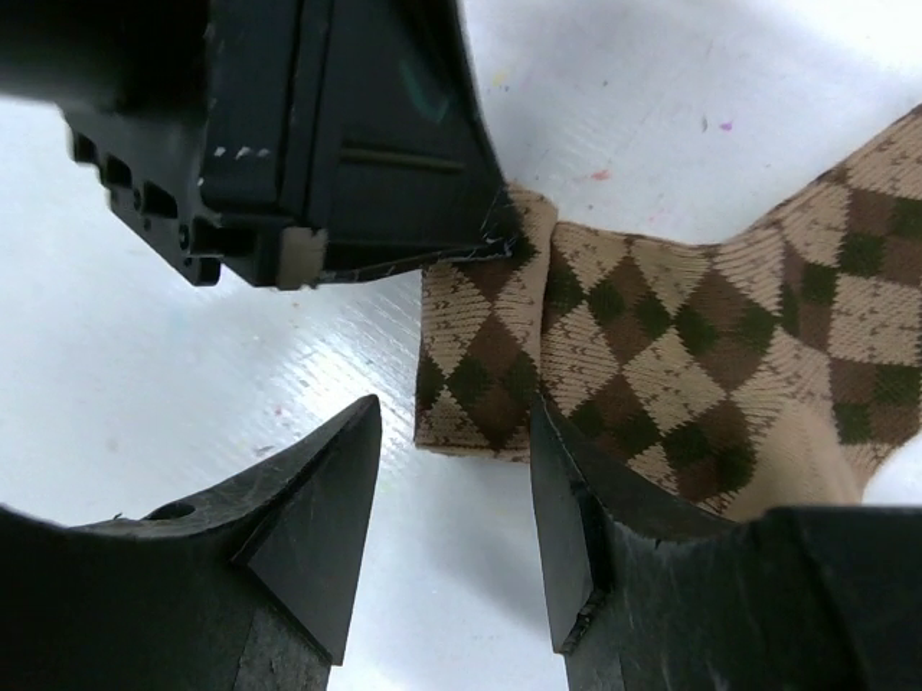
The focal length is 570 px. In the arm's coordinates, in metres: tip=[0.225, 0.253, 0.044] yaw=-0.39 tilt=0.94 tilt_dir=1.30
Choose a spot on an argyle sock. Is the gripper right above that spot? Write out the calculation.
Argyle sock: at (744, 370)
Where the gripper would land: (463, 409)
Error right in the picture ≈ 0.079 m
Error up in the picture ≈ 0.012 m
Picture right, in the arm's axes = (cos(yaw), sin(yaw)) = (cos(-0.39), sin(-0.39)) = (0.925, -0.380)
Picture up, in the arm's axes = (-sin(yaw), cos(yaw)) = (0.380, 0.925)
Move = error right × picture right + error up × picture up = 0.079 × (0.925, -0.380) + 0.012 × (0.380, 0.925) = (0.078, -0.019) m
Target = tip + move = (0.225, 0.253) + (0.078, -0.019) = (0.303, 0.234) m
Length of the move = √(0.078² + (-0.019)²) = 0.080 m
Lined up (within 0.02 m)? 0.080 ≥ 0.02, so no
